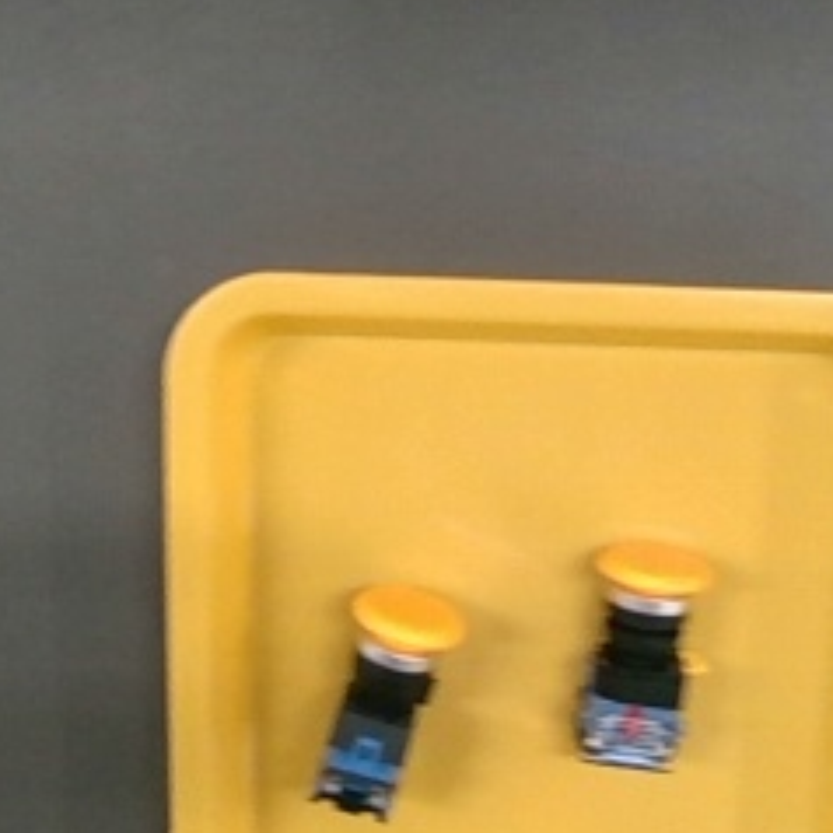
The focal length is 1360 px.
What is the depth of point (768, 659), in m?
0.506
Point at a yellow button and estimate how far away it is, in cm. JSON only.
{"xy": [400, 617], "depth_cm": 48.9}
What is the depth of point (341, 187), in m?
0.483
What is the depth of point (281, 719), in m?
0.520
